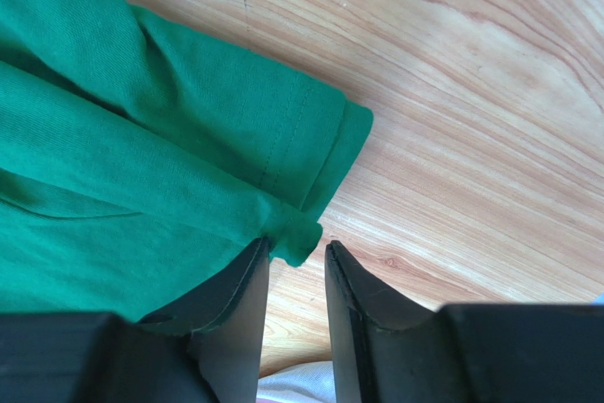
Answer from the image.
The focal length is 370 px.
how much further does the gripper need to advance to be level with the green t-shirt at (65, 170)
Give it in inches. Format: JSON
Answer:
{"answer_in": 0.6}
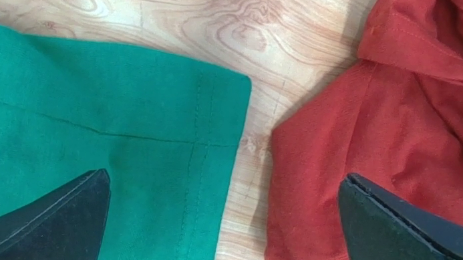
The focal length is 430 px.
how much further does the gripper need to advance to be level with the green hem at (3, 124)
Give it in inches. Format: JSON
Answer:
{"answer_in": 0.7}
